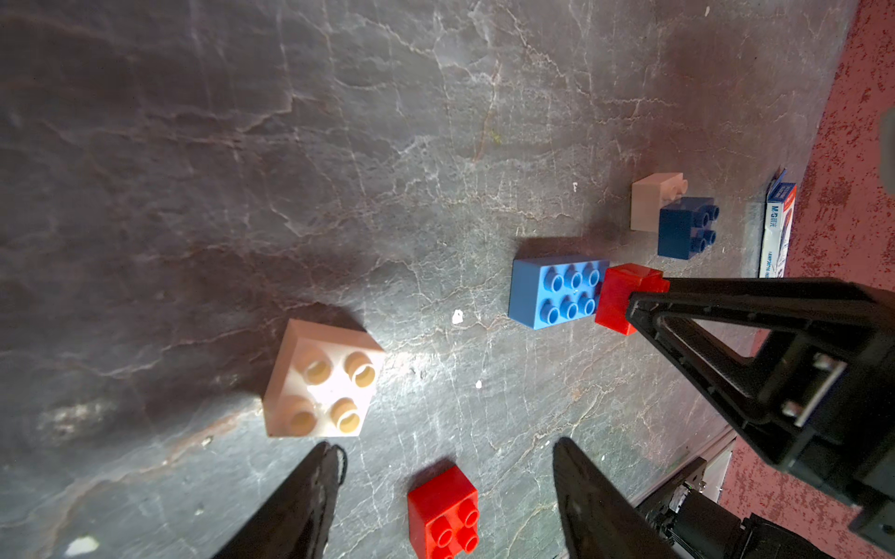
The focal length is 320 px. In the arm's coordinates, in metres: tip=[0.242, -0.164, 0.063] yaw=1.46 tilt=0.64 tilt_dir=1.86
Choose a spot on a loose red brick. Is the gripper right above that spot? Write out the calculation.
Loose red brick: pixel (444, 512)
Going straight down, the gripper lands at: (376, 376)
Error right in the image ≈ 0.025 m
Error up in the image ≈ -0.069 m
Image right, in the arm's axes = (cos(yaw), sin(yaw)) = (cos(1.46), sin(1.46)) = (0.111, 0.994)
Image up, in the arm's axes = (-sin(yaw), cos(yaw)) = (-0.994, 0.111)
Move = error right × image right + error up × image up = 0.025 × (0.111, 0.994) + (-0.069) × (-0.994, 0.111) = (0.071, 0.017) m
New position = tip + move = (0.242, -0.164) + (0.071, 0.017) = (0.313, -0.147) m
Distance to move = √(0.071² + 0.017²) = 0.073 m
Lined up (within 0.02 m)? 0.073 ≥ 0.02, so no
